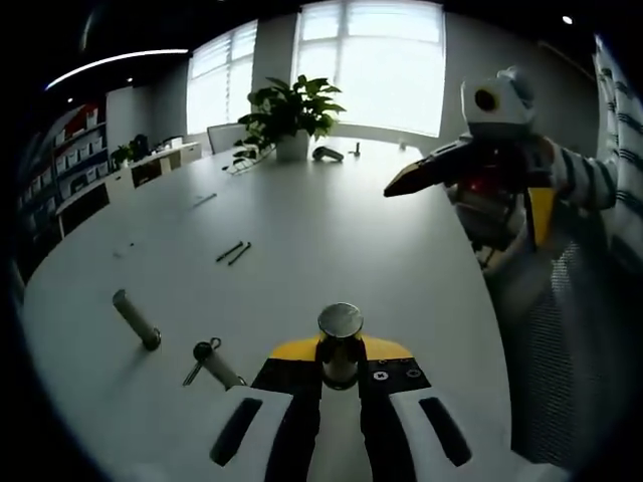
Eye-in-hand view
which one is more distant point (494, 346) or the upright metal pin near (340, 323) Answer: Point (494, 346)
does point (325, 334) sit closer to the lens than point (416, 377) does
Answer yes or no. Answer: No
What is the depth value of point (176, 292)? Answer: Roughly 19.7 cm
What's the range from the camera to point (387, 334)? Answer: Roughly 18.1 cm
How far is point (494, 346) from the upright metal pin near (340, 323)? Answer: Roughly 19.2 cm
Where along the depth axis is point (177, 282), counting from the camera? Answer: Roughly 21.0 cm
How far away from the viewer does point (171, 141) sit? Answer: Roughly 241.1 cm
